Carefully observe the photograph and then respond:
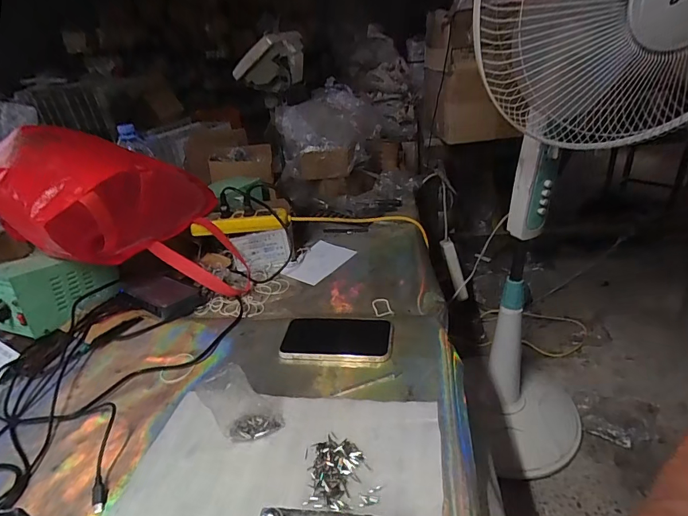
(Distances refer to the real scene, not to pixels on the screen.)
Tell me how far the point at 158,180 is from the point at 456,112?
59.5cm

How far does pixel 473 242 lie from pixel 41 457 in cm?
125.3

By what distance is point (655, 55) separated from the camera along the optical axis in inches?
17.56

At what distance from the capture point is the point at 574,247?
148.7 centimetres

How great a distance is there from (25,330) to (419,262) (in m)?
0.621

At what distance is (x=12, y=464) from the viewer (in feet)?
1.441

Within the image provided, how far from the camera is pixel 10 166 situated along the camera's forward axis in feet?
1.887

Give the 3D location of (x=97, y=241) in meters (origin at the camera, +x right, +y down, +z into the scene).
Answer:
(-0.340, -0.023, 0.575)

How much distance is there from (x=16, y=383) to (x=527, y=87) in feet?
2.456

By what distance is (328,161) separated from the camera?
934 millimetres

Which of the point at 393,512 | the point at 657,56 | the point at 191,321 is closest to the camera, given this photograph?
the point at 393,512

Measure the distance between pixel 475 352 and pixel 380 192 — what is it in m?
0.567

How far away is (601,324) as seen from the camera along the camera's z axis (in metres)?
1.195

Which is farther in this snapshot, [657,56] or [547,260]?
[547,260]

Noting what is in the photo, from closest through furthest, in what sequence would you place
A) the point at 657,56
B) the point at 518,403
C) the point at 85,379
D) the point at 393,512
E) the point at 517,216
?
the point at 393,512
the point at 657,56
the point at 85,379
the point at 517,216
the point at 518,403

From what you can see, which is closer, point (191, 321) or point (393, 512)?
point (393, 512)

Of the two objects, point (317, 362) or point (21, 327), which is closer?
point (317, 362)

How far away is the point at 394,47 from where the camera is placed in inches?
101.94

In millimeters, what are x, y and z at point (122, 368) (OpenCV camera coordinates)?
(-297, 149, 560)

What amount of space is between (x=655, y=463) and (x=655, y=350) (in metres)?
0.318

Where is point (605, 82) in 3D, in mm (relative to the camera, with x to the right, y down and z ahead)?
(318, -213, 496)

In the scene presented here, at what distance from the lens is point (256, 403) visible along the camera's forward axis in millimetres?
436

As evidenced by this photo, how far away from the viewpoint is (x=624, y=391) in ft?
3.289
